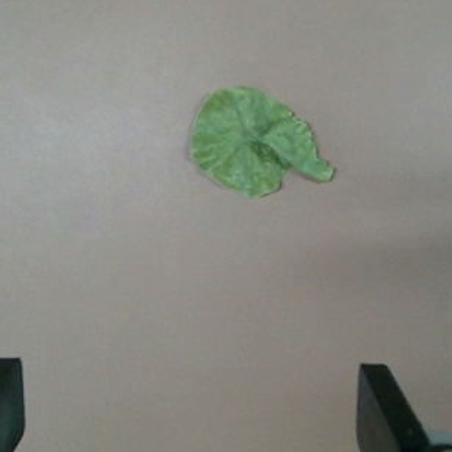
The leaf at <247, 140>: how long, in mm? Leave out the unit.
140
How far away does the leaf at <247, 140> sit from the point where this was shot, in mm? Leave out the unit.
570
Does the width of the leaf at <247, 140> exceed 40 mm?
Yes.
